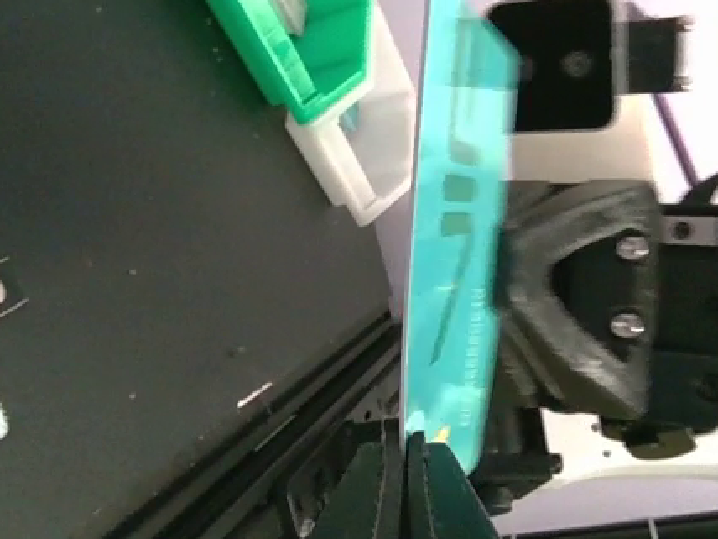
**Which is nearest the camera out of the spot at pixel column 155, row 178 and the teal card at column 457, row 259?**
The teal card at column 457, row 259

